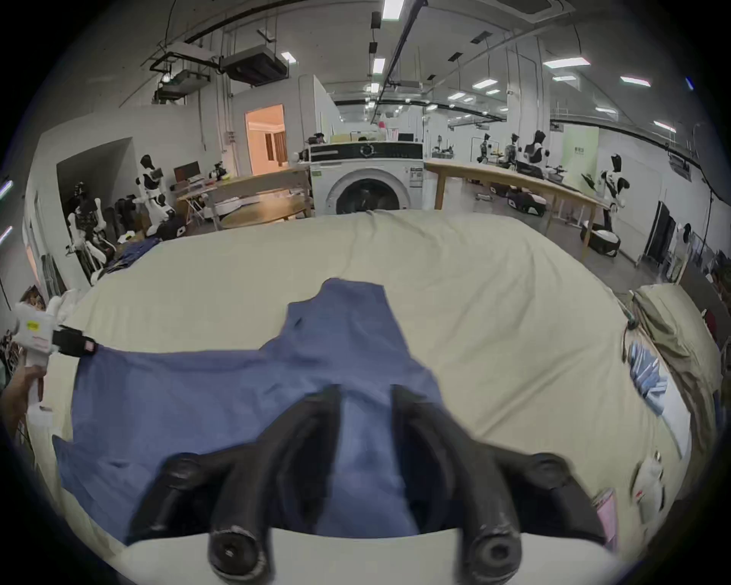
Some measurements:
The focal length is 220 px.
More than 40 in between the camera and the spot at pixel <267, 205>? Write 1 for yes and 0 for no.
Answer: 1
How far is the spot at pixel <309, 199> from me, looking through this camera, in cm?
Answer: Approximately 136.0 cm.
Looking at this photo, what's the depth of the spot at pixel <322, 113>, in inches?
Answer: Estimated at 186.0 in.
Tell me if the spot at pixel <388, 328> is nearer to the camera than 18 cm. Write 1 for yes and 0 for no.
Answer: 0
